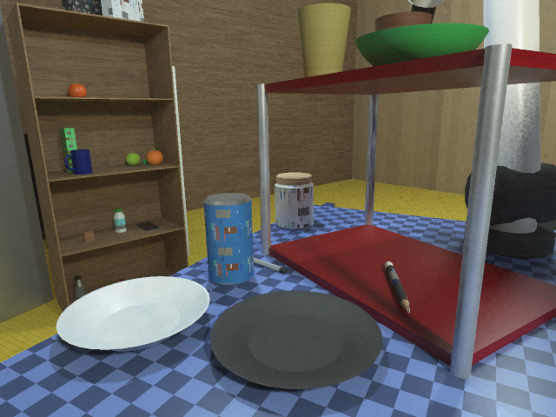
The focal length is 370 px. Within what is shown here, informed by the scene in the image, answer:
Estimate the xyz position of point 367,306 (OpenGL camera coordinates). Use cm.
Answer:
(10.5, -11.5, -43.8)

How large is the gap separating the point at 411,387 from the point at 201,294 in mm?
251

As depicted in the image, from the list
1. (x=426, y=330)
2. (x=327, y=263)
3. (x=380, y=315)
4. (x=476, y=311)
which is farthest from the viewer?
(x=327, y=263)

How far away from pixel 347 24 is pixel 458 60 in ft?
0.862

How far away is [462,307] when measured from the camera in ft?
1.049

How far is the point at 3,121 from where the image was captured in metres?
1.535

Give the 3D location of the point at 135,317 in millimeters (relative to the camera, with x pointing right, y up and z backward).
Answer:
(-167, -128, -436)

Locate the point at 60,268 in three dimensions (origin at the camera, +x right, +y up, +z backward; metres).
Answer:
(-0.900, -0.246, -1.538)

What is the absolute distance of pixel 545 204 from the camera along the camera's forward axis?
59.4cm

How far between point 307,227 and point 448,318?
0.393 meters

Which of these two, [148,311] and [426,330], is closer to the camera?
[426,330]

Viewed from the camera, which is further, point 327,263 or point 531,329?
point 327,263

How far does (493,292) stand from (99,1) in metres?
1.808

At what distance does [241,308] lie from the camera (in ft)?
1.414

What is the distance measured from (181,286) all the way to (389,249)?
1.111 ft

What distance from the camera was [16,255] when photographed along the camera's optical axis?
1.630m

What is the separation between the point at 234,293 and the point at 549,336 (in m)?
0.361

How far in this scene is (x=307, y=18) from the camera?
1.672 ft

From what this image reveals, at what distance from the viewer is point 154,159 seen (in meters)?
1.773

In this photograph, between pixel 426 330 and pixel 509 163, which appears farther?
pixel 509 163

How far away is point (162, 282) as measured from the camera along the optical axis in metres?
0.490

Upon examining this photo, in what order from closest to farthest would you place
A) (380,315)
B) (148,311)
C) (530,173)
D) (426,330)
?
(426,330) < (380,315) < (148,311) < (530,173)

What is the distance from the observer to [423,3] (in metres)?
0.812
